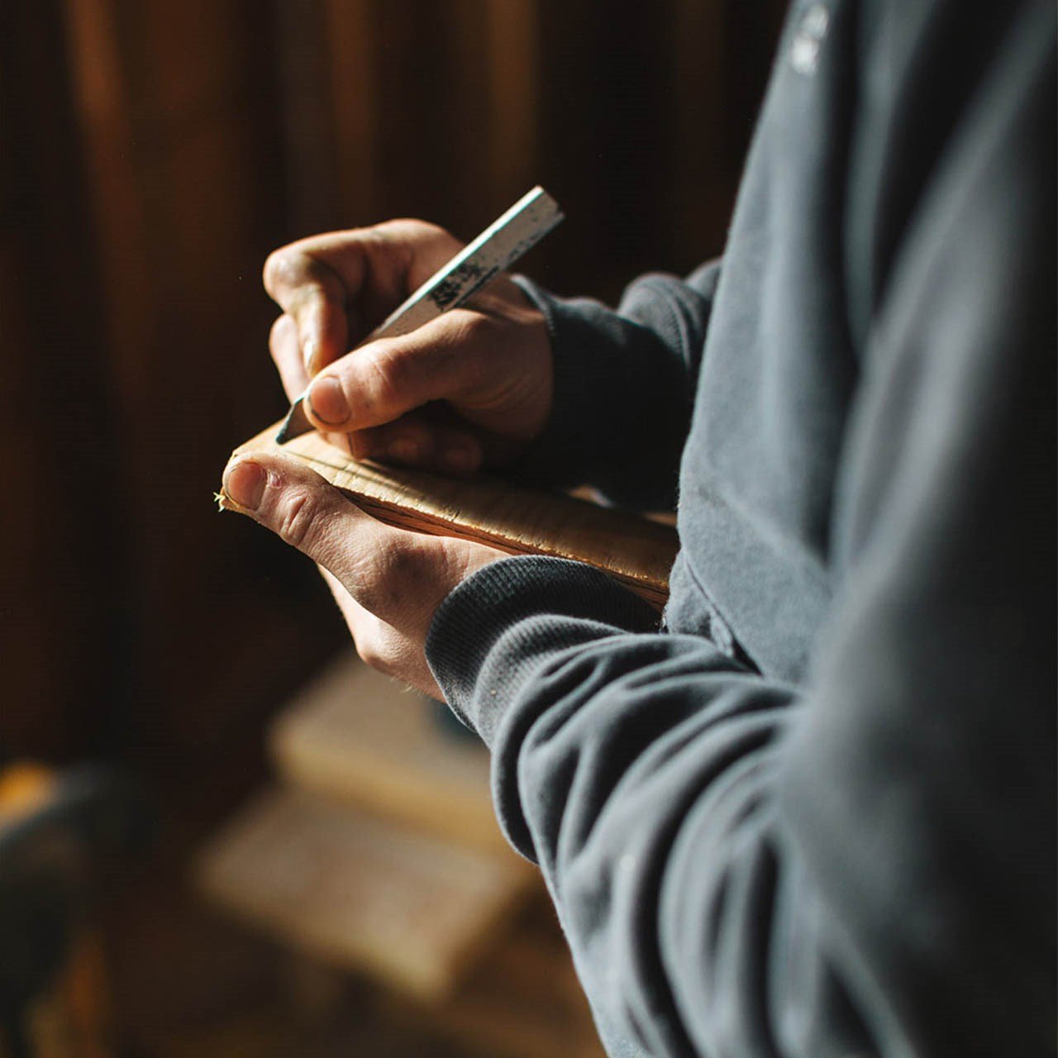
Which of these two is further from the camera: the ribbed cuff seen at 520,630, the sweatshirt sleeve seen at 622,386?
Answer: the sweatshirt sleeve
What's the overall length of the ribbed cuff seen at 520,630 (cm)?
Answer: 8.0 cm
